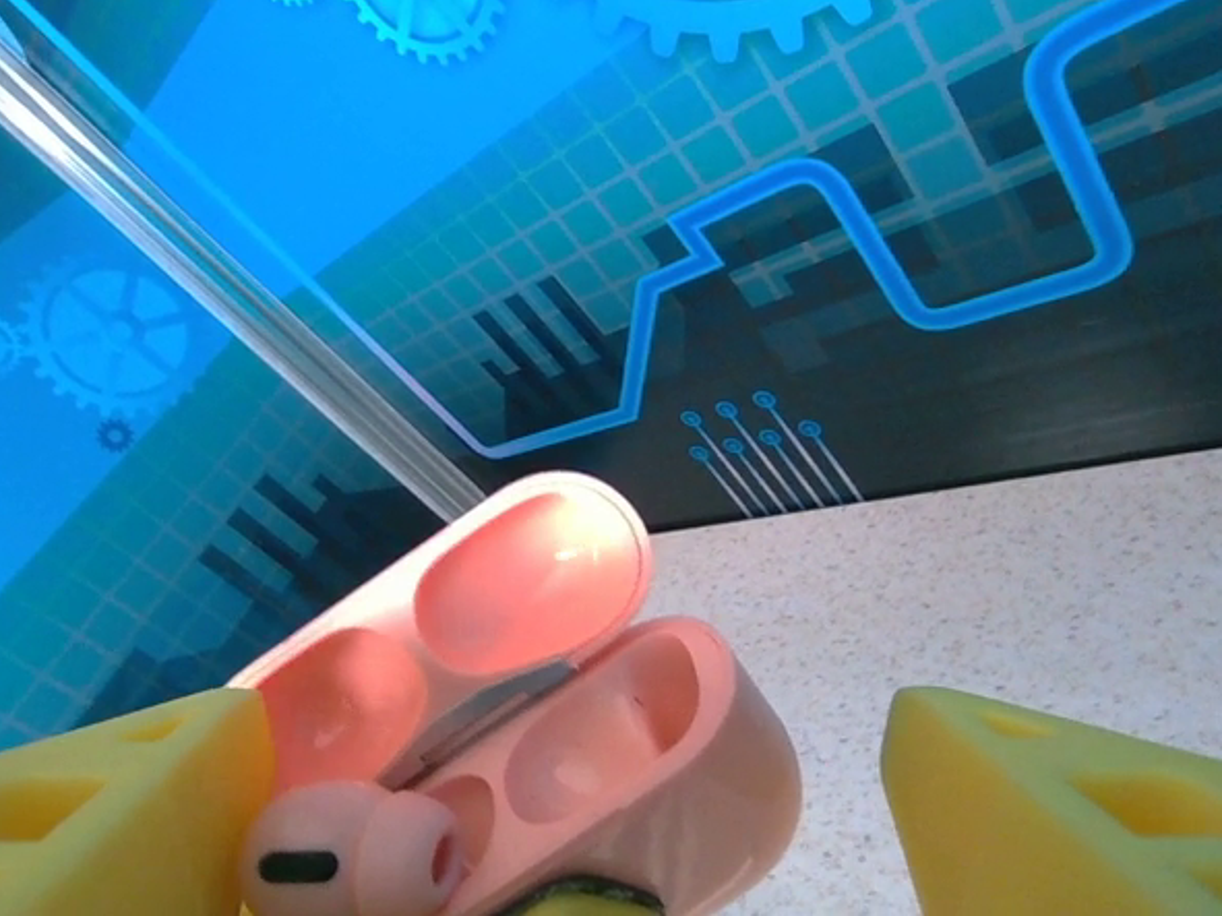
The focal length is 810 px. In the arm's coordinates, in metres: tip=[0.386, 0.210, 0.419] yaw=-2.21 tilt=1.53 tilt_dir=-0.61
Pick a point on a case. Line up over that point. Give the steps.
Case: at (724, 770)
Where the gripper would land: (575, 728)
Error right in the picture: about 0.016 m
Error up in the picture: about -0.011 m
Picture right, in the arm's axes = (cos(yaw), sin(yaw)) = (cos(-2.21), sin(-2.21)) = (-0.597, -0.803)
Picture up, in the arm's axes = (-sin(yaw), cos(yaw)) = (0.803, -0.597)
Move = error right * picture right + error up * picture up = 0.016 * (-0.597, -0.803) + (-0.011) * (0.803, -0.597) = (-0.018, -0.006) m
New position = tip + move = (0.386, 0.210) + (-0.018, -0.006) = (0.368, 0.204) m
Distance to move = sqrt((-0.018)^2 + (-0.006)^2) = 0.019 m
Lined up before the move (within 0.02 m)? 0.019 < 0.02, so yes
